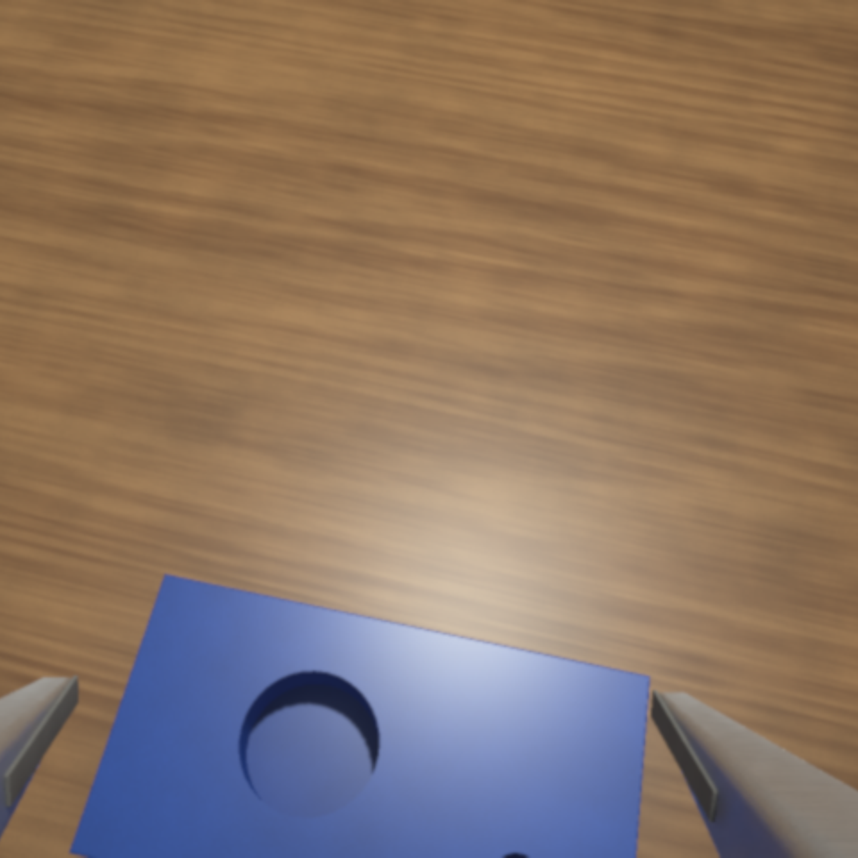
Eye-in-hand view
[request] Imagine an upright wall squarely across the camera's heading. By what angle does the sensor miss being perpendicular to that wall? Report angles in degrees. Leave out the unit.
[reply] 28
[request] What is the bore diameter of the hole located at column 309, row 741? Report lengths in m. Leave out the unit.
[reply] 0.039
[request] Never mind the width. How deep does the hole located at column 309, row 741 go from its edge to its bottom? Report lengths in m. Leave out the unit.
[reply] 0.018
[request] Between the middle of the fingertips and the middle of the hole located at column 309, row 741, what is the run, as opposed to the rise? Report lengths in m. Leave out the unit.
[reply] 0.020
